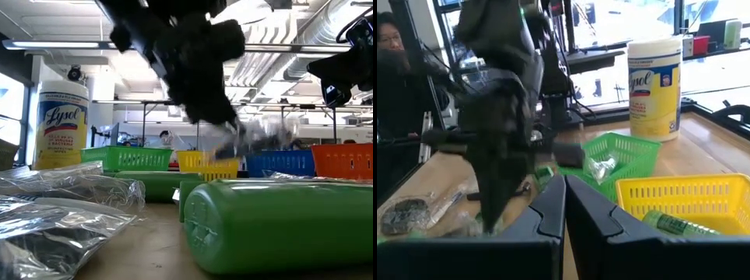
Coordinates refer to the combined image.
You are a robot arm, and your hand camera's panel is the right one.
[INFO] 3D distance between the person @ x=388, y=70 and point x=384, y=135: 78.2 cm
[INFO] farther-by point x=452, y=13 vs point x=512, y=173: 288.9 cm
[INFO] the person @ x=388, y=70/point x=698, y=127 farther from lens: the person @ x=388, y=70
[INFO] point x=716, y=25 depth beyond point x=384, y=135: 140.9 cm
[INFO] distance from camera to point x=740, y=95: 326.1 cm
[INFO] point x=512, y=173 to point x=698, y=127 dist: 51.6 cm
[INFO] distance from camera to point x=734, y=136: 54.8 cm
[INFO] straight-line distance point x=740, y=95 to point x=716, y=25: 147.0 cm
